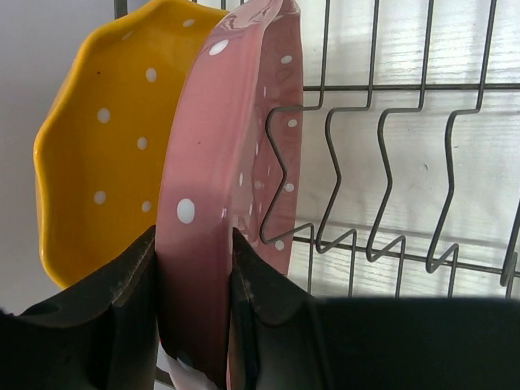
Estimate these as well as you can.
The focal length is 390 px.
Q: If the pink plate seen at (224, 178) were pushed to the dish rack seen at (415, 208), would it move closer to the viewer or farther from the viewer?
A: farther
Q: Locate the dish rack seen at (415, 208) first; is the pink plate seen at (224, 178) on its left or right side in the image?
A: left
